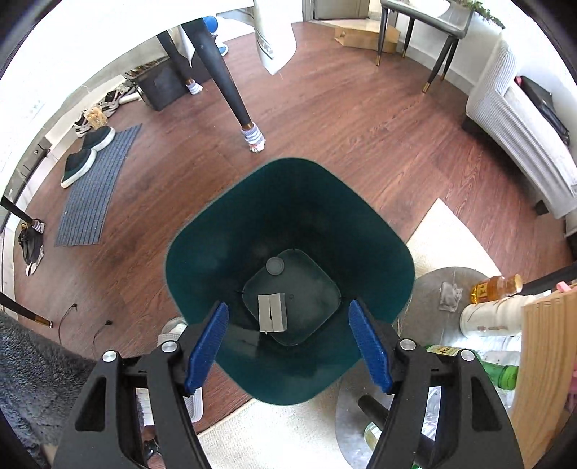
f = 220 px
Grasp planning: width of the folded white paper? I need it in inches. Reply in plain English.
To fit around the folded white paper, the fingers should spread 2.2 inches.
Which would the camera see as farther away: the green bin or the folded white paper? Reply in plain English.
Of the pair the green bin and the folded white paper, the one farther out is the folded white paper.
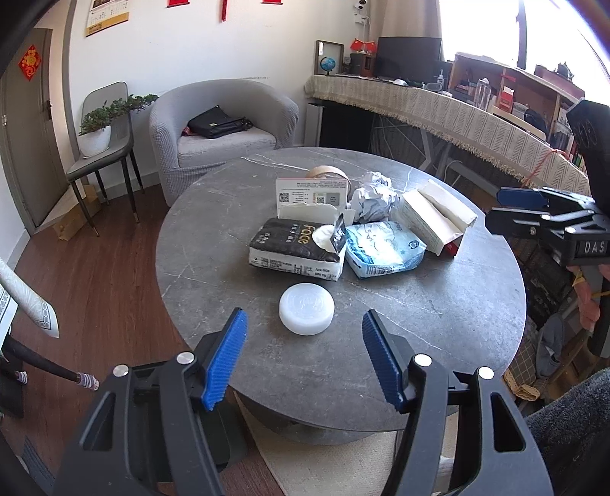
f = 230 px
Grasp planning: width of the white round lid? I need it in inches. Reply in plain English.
To fit around the white round lid, the fingers should spread 1.5 inches.
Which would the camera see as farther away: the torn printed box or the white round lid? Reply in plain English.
Of the pair the torn printed box and the white round lid, the one farther out is the torn printed box.
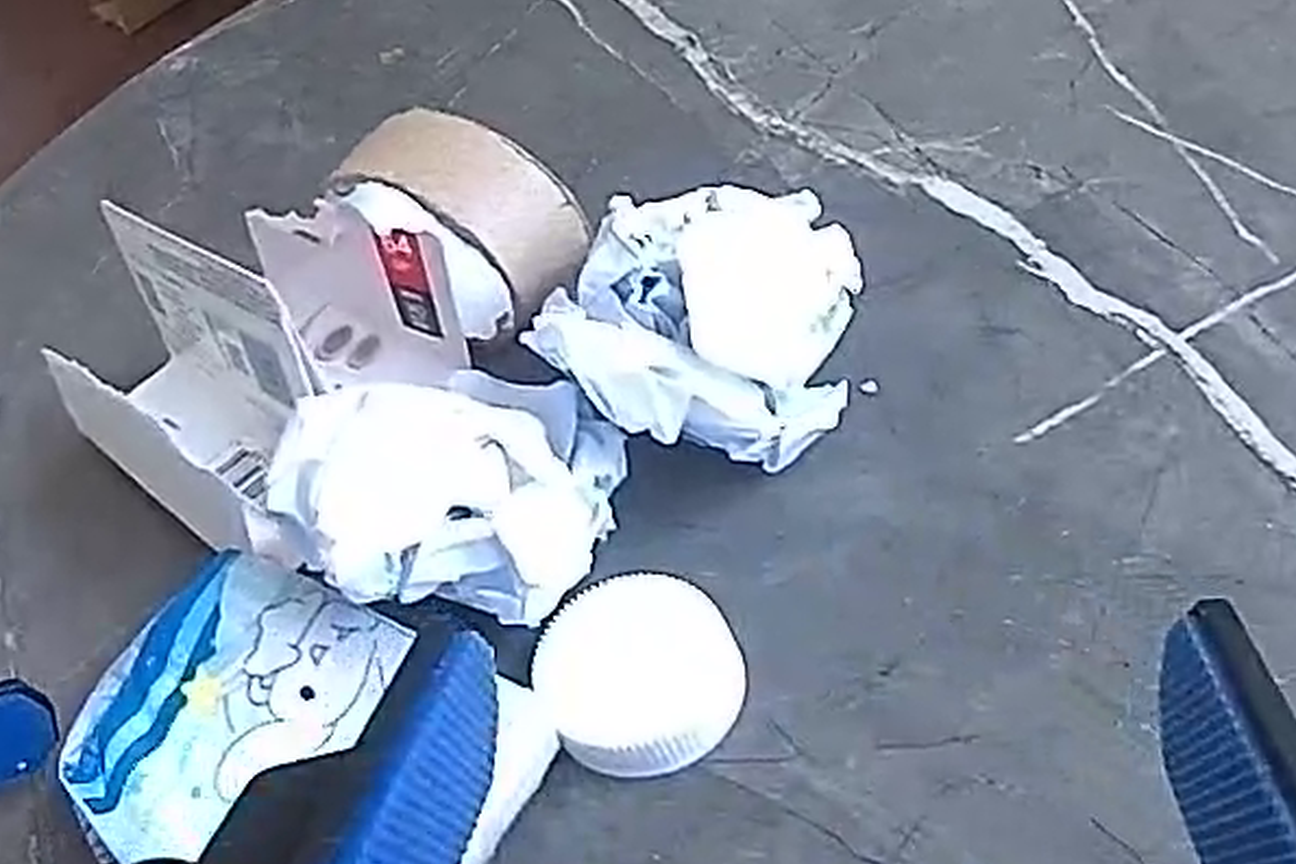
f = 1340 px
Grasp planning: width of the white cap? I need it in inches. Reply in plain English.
To fit around the white cap, the fingers should spread 1.2 inches.
